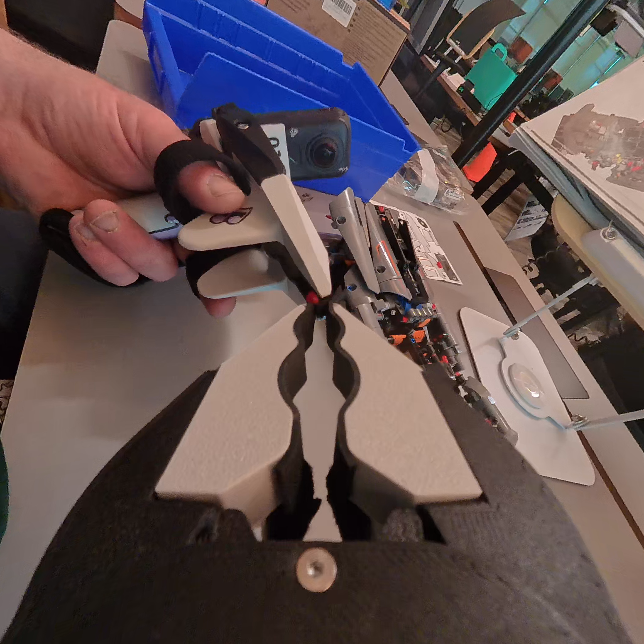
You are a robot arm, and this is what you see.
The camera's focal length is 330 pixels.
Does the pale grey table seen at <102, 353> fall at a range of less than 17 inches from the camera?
yes
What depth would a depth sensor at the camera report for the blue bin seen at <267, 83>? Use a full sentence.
The blue bin seen at <267, 83> is at a depth of 12.6 inches.
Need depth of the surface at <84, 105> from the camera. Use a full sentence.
The surface at <84, 105> has a depth from the camera of 6.6 inches.
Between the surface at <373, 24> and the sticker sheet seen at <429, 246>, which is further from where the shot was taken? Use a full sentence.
Between the sticker sheet seen at <429, 246> and the surface at <373, 24>, the object deeper in the scene is the surface at <373, 24>.
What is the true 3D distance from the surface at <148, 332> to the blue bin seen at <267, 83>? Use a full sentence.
A straight line from the surface at <148, 332> to the blue bin seen at <267, 83> would be 9.9 inches long.
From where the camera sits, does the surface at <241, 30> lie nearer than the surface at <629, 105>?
no
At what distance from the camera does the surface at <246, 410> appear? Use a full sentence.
Seen from the camera, the surface at <246, 410> lies at a depth of 3.2 inches.
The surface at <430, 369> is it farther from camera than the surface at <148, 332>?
yes
